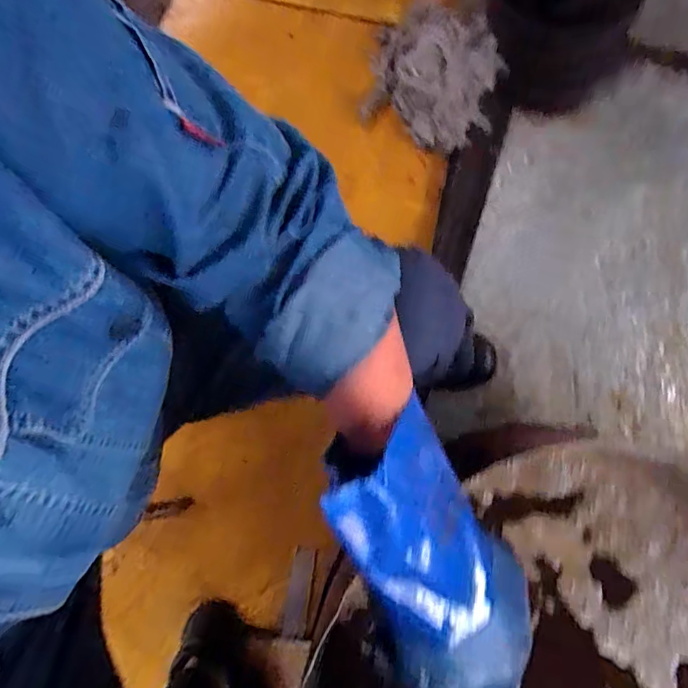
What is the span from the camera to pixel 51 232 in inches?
7.91

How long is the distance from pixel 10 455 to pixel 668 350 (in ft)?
2.98

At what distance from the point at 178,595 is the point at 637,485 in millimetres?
727

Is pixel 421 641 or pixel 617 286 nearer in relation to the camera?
pixel 421 641

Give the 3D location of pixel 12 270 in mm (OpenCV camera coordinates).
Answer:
(-133, -32, 204)

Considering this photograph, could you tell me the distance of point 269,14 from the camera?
0.99 metres

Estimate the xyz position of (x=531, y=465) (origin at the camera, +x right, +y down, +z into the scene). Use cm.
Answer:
(20.1, 12.5, 50.7)

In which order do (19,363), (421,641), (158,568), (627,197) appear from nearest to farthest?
(19,363)
(421,641)
(627,197)
(158,568)

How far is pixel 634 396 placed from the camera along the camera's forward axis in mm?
786

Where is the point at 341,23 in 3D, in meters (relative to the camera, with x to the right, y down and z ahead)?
(-0.005, -0.721, 0.983)

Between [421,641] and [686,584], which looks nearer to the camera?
[421,641]

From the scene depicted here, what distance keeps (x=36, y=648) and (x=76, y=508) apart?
1.010 feet

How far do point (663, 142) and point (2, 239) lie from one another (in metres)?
1.01

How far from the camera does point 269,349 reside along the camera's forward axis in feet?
1.03

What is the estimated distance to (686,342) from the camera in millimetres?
788

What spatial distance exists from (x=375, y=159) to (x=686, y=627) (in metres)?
0.93

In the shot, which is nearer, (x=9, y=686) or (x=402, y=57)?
(x=9, y=686)

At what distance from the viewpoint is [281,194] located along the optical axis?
0.845 ft

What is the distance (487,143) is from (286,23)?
20.27 inches

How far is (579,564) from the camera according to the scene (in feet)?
1.64

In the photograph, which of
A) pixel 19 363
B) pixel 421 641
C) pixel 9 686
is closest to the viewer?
pixel 19 363

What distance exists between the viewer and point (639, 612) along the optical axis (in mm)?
485

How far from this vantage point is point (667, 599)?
1.586ft
